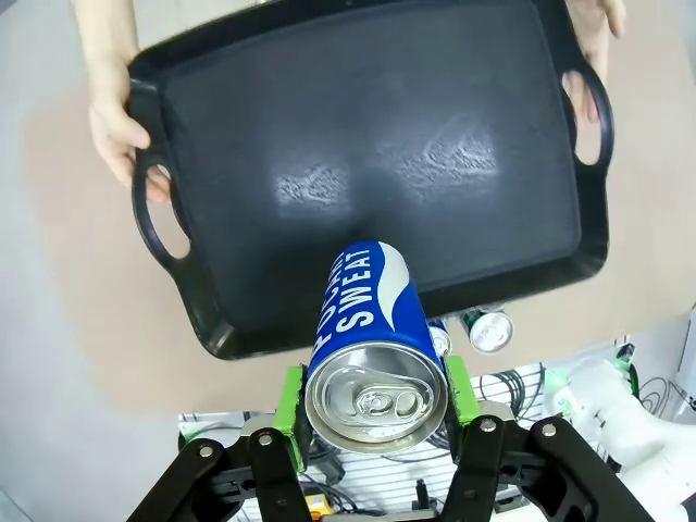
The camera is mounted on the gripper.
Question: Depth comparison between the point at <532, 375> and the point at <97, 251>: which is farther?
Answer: point at <532, 375>

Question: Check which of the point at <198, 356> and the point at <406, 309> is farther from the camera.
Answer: point at <198, 356>

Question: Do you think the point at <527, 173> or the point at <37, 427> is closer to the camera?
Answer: point at <527, 173>

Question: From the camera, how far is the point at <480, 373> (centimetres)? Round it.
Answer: 59

